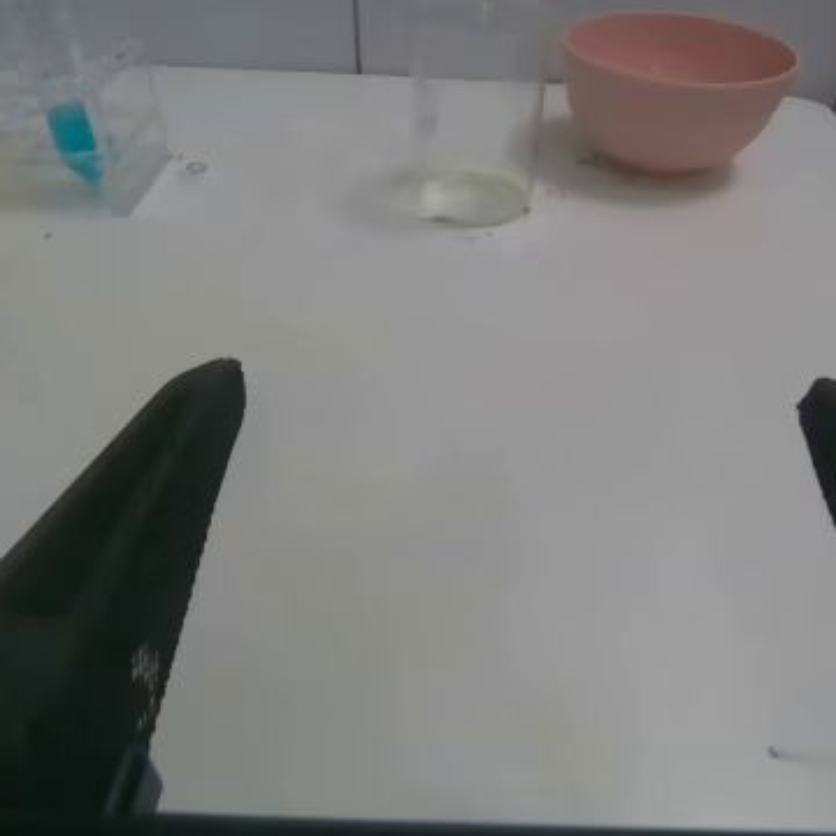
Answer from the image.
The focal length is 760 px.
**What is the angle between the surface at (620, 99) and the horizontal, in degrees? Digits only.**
72

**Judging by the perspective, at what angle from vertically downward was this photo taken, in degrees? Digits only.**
47

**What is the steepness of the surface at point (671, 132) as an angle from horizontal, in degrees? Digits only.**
70

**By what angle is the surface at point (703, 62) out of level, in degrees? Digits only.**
67

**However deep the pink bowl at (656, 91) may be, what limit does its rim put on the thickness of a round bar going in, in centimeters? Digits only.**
14.2

